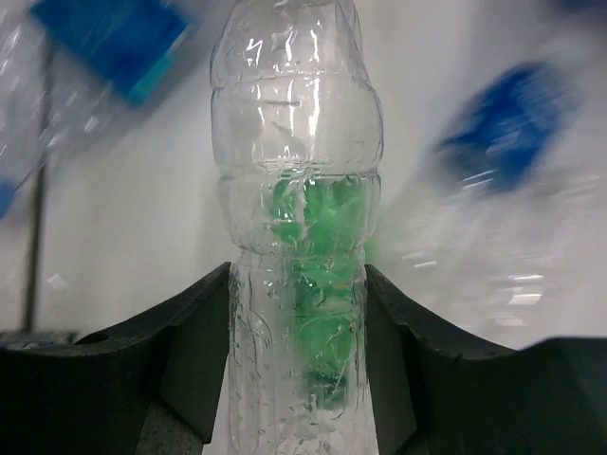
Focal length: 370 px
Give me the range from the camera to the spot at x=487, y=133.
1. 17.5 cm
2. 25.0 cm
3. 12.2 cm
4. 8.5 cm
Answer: 2
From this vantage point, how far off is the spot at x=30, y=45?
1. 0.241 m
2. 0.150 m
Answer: 1
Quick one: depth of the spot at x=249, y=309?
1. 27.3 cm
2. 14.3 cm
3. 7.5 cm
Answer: 2
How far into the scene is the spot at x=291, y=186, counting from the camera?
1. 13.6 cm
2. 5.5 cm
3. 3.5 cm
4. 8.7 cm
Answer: 1
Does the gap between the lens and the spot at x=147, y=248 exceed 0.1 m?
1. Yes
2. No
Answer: 1
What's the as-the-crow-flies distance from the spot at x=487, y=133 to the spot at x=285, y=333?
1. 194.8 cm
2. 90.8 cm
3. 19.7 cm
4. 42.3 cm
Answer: 3
